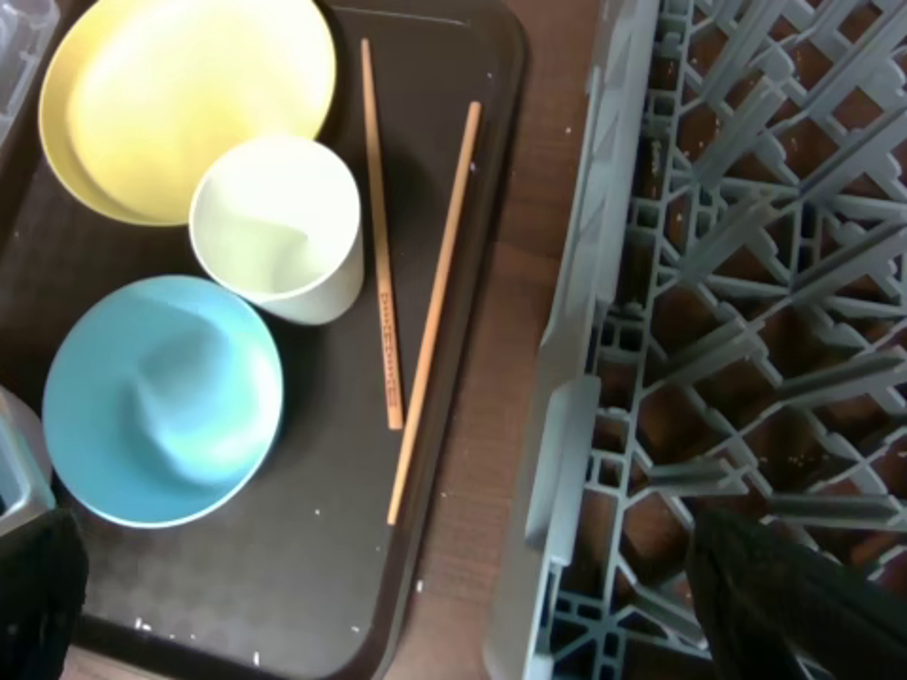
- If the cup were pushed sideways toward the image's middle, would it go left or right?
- Right.
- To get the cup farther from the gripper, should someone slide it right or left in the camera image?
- Left.
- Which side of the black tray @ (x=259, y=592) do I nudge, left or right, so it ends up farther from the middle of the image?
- Right.
